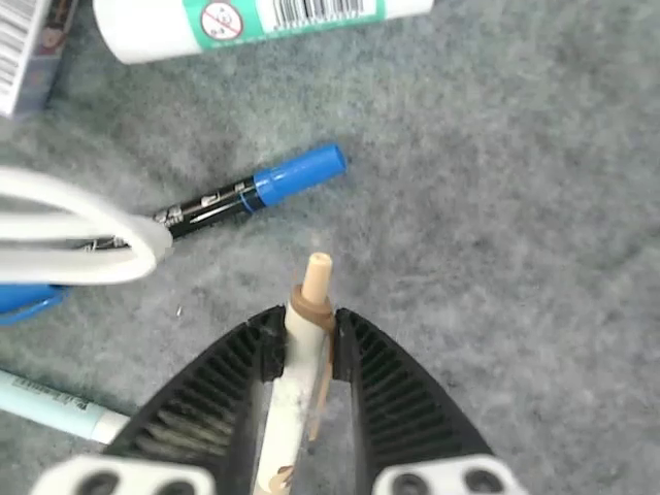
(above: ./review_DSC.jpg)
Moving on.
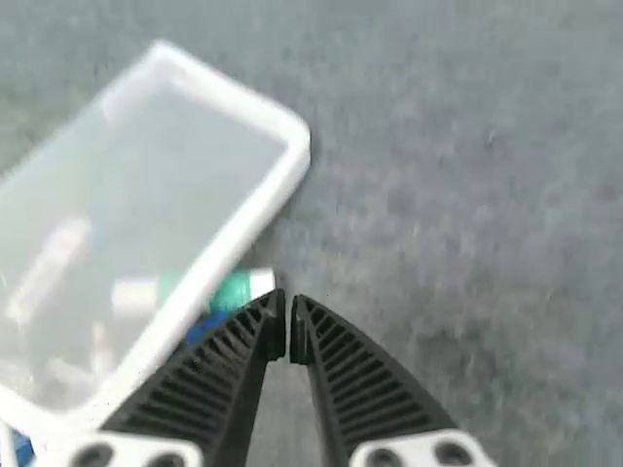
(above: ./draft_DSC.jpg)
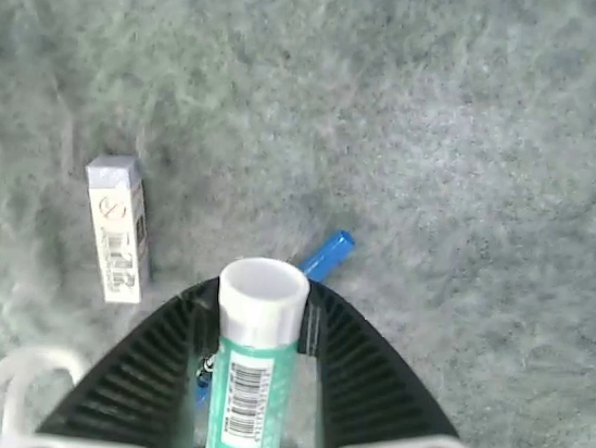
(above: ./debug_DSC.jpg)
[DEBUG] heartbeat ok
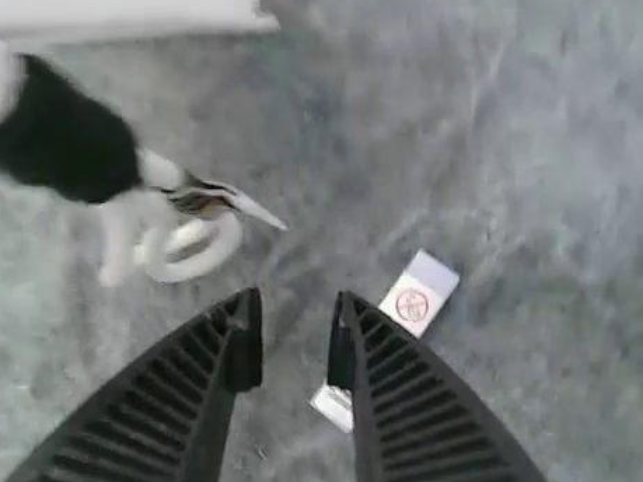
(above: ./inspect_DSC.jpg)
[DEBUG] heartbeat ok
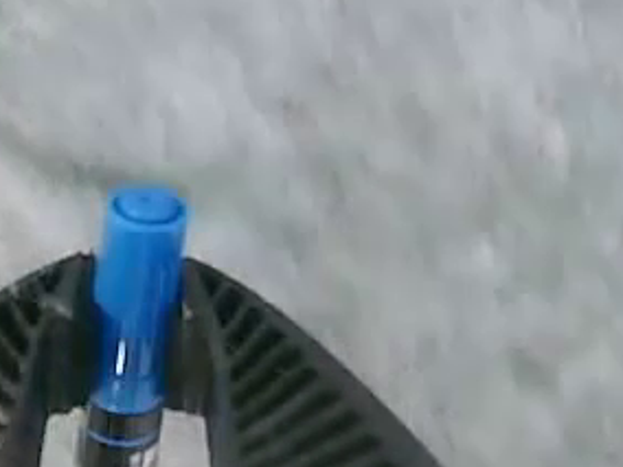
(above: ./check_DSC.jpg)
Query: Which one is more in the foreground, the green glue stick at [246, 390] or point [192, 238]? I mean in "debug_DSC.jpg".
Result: Of the green glue stick at [246, 390] and point [192, 238], the shallower in depth is the green glue stick at [246, 390].
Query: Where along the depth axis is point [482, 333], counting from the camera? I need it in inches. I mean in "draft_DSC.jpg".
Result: The distance between the lens and point [482, 333] is 9.0 inches.
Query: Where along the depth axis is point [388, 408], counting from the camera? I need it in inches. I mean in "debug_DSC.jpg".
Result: The depth at point [388, 408] is 3.5 inches.
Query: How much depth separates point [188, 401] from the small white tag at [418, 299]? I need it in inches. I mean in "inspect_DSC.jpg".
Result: Along the viewing axis, the small white tag at [418, 299] lies beyond point [188, 401] by 4.1 inches.
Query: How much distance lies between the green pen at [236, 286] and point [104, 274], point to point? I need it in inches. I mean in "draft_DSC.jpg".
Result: Taking depth into account, the green pen at [236, 286] and point [104, 274] are 3.1 inches apart.
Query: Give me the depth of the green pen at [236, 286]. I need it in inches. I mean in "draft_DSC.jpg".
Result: The depth at the green pen at [236, 286] is 9.6 inches.
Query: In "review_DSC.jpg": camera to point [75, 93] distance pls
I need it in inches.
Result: Point [75, 93] is at a depth of 5.5 inches.
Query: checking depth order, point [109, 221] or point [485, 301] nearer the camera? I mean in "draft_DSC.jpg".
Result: The nearer to the camera, of point [109, 221] and point [485, 301], is point [485, 301].
